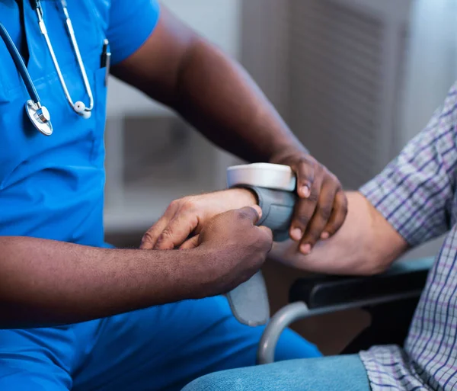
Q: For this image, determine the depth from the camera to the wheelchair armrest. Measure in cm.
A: 130 cm.
